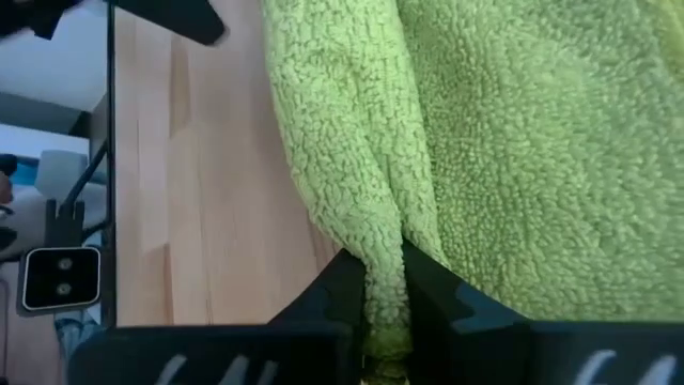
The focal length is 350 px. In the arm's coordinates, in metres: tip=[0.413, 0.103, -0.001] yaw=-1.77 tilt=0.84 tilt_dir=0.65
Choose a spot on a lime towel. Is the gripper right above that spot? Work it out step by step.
Lime towel: at (387, 280)
Where the gripper would land: (390, 252)
Error right in the picture: about 0.016 m
Error up in the picture: about -0.006 m
Picture right, in the arm's axes = (cos(yaw), sin(yaw)) = (cos(-1.77), sin(-1.77)) = (-0.198, -0.980)
Picture up, in the arm's axes = (-sin(yaw), cos(yaw)) = (0.980, -0.198)
Move = error right * picture right + error up * picture up = 0.016 * (-0.198, -0.980) + (-0.006) * (0.980, -0.198) = (-0.009, -0.014) m
Target = tip + move = (0.413, 0.103) + (-0.009, -0.014) = (0.404, 0.089) m
Length of the move = sqrt((-0.009)^2 + (-0.014)^2) = 0.017 m
Lined up (within 0.02 m)? 0.017 < 0.02, so yes
